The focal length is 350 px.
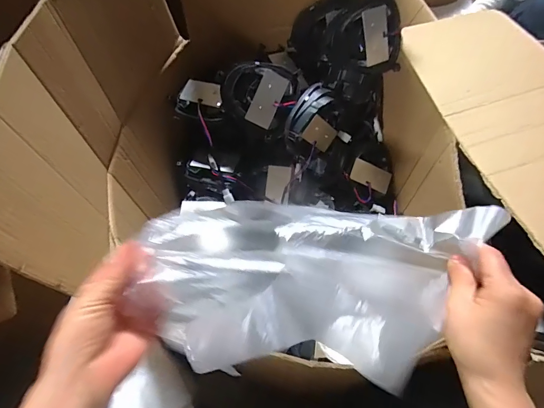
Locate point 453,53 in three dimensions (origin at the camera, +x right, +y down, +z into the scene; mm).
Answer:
(340, -281, 647)

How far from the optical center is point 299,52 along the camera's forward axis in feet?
2.478

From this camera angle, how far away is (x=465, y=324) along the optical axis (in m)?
0.289

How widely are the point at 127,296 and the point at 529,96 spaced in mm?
640

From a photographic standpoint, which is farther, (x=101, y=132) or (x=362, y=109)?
(x=362, y=109)

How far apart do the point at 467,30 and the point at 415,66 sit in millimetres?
142

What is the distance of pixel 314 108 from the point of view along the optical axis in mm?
635

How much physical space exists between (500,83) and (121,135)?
64.6 cm

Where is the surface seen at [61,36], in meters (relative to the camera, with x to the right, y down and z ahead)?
(-0.271, -0.216, 0.445)

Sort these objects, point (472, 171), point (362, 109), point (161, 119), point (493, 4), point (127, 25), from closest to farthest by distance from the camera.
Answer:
point (472, 171), point (127, 25), point (161, 119), point (362, 109), point (493, 4)

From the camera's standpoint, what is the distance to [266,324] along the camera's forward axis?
0.903 ft

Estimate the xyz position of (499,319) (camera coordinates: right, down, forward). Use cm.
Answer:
(18.4, 9.3, 27.9)

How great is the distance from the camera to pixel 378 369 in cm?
27.5

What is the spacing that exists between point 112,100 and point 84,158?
13.8cm

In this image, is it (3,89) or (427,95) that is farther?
(427,95)

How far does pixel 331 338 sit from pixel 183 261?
142 mm

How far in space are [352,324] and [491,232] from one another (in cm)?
16.7

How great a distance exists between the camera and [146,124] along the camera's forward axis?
65.4cm

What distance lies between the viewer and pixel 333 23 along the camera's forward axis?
66.4cm

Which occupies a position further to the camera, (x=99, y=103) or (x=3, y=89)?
(x=99, y=103)

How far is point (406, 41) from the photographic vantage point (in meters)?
0.678

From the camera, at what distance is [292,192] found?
2.404 ft

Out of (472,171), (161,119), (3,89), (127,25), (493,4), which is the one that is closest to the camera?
(3,89)
